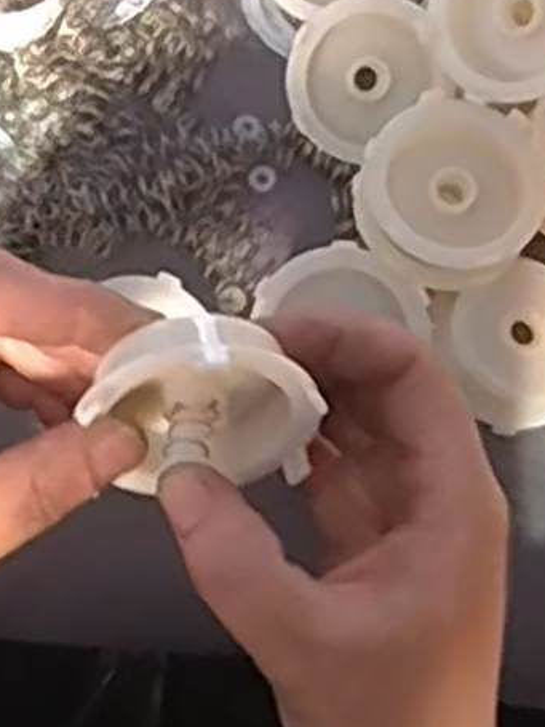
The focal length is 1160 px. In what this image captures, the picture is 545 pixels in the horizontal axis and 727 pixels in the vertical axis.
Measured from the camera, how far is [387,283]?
357 millimetres

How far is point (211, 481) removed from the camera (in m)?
0.246

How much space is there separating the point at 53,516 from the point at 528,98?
19.7 centimetres

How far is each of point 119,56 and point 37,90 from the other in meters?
0.030

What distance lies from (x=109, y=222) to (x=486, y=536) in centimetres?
17.3

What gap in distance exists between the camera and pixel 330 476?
0.302 meters

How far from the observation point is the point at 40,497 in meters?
0.242

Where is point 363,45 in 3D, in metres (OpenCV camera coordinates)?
(0.030, -0.105, 0.377)

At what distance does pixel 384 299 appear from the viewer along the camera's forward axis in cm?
36.0

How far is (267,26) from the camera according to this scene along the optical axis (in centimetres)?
39.7

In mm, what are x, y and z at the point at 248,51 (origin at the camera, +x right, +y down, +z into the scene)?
(-8, -109, 397)

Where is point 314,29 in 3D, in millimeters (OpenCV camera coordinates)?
(13, -106, 362)

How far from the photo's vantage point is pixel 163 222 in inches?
14.72

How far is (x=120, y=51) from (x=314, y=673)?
0.728 feet

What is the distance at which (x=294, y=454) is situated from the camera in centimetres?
27.3

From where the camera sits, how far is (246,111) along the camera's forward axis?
15.47 inches
